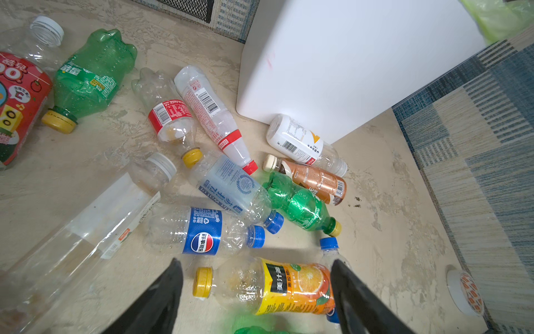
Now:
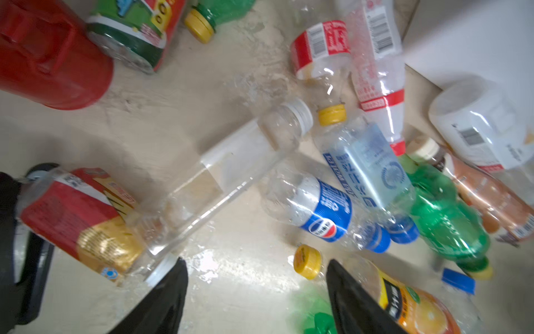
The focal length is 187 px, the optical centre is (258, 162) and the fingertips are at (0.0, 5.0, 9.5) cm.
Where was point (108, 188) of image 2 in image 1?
out of view
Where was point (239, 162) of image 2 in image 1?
[107, 214]
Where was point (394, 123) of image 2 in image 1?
[240, 152]
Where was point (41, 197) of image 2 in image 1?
out of view
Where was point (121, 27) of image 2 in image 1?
out of view
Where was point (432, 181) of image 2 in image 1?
[280, 181]
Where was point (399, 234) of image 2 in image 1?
[270, 225]
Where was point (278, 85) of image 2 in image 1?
[148, 149]
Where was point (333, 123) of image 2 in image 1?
[194, 162]
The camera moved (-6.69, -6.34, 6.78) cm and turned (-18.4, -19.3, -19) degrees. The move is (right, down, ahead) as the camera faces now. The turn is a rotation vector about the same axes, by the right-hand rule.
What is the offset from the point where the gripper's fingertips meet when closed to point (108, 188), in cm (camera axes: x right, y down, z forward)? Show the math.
Match in image 1: out of view, so can't triangulate
Estimated depth ≈ 17.1 cm
Right of the camera = (x − centre x) × depth / focal length = (108 − 258) × 17.1 / 187 = -13.7 cm
Down from the camera = (y − centre y) × depth / focal length = (188 − 162) × 17.1 / 187 = 2.4 cm
Offset = (right, down, depth) − fingertips = (-13.7, 2.4, 17.1) − (0.0, 5.0, 9.5) = (-13.7, -2.6, 7.6) cm
Between the fingers? no
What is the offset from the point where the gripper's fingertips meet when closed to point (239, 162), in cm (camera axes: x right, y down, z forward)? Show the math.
Match in image 1: (107, 214)
Lens distortion: small
Without the rotation = (107, 214) rotated by (18.4, 19.3, 19) degrees = (193, 116)
Disparity in x = 193 − 239 = -46 px
Pixels from centre = 193 − 258 = -65 px
Depth = (focal length × move right − pixels from centre × move ahead) / disparity = (187 × (-6.69) − (-65) × 6.78) / (-46) = (-1251.03 − (-440.7)) / (-46) = -810.33 / (-46) = 17.6 cm
Right of the camera = (x − centre x) × depth / focal length = (239 − 258) × 17.6 / 187 = -1.8 cm
Down from the camera = (y − centre y) × depth / focal length = (162 − 162) × 17.6 / 187 = 0.0 cm
Offset = (right, down, depth) − fingertips = (-1.8, 0.0, 17.6) − (0.0, 5.0, 9.5) = (-1.8, -5.0, 8.1) cm
Between the fingers? no
